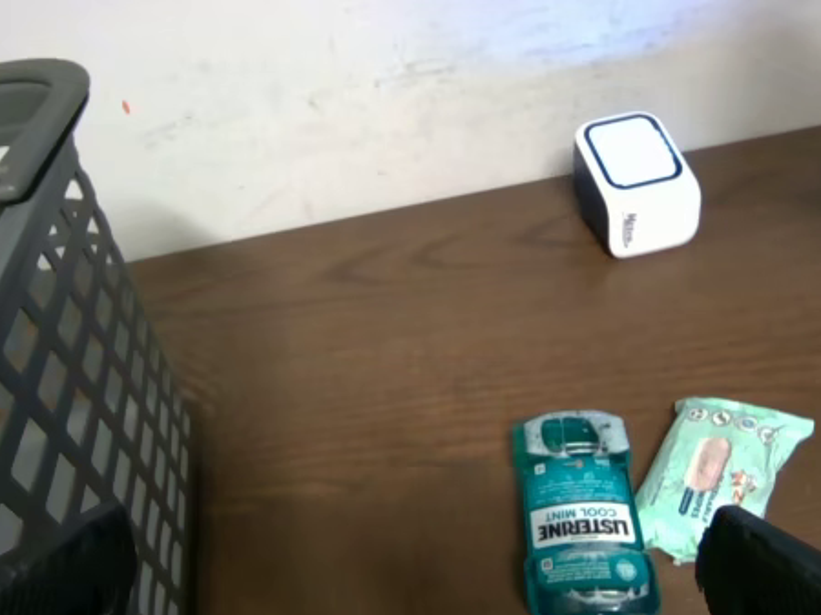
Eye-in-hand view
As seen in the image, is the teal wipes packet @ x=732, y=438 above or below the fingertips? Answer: Above
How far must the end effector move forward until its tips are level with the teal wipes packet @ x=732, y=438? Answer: 0.234 m
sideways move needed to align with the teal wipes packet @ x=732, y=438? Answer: Right by 0.203 m
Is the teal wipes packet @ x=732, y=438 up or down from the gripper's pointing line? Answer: Down
